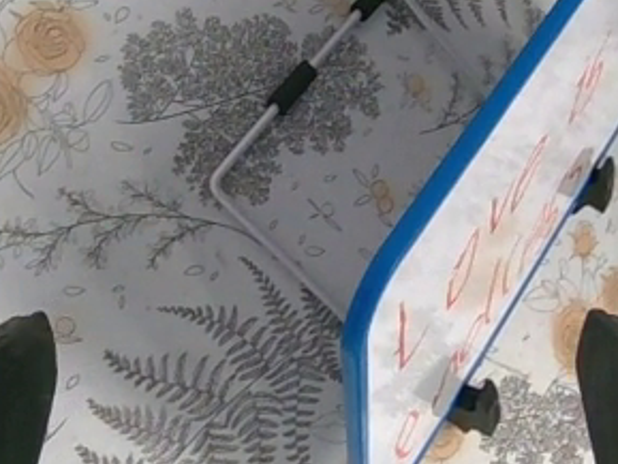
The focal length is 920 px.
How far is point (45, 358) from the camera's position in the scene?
5.74 inches

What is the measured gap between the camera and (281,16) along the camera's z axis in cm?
42.7

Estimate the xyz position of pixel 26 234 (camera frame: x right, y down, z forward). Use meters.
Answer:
(-0.108, 0.001, 0.355)

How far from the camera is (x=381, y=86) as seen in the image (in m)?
0.451

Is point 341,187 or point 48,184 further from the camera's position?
point 341,187

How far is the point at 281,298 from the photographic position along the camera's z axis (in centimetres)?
40.6

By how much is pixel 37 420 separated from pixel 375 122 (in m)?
0.322

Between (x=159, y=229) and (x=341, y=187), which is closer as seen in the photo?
(x=159, y=229)

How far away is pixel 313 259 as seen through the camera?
1.369 ft

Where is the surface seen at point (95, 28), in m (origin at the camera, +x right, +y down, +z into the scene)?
(-0.088, -0.084, 0.380)

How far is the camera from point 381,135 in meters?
0.447

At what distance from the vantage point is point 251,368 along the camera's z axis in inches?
15.52

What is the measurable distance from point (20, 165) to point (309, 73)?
0.449 ft

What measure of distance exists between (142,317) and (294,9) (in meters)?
0.162

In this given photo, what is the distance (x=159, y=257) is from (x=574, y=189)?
20.4 cm

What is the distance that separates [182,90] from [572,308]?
24.2 centimetres

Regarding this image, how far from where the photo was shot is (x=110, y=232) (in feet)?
1.220

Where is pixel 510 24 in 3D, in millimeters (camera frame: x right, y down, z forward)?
(111, -114, 502)

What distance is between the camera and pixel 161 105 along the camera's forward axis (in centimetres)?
39.1

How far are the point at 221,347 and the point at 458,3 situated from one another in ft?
0.745
